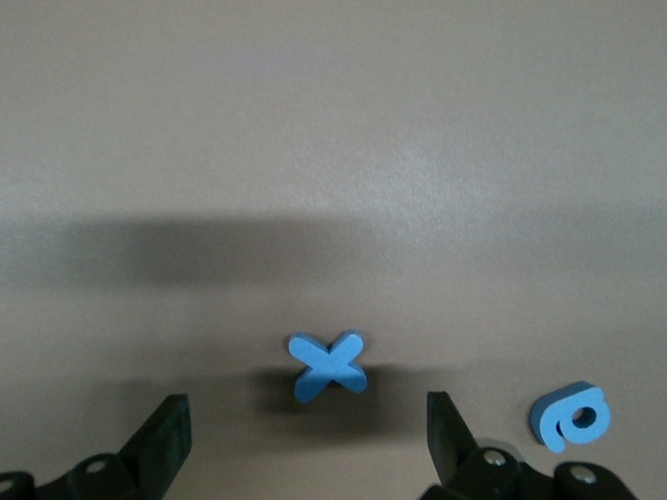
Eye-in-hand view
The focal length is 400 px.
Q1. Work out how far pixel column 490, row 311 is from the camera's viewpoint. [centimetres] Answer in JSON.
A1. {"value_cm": 18.1}

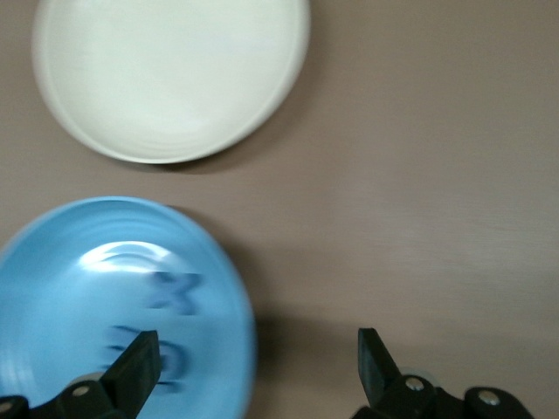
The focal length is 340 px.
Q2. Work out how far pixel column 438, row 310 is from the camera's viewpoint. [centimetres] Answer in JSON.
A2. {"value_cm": 21.7}

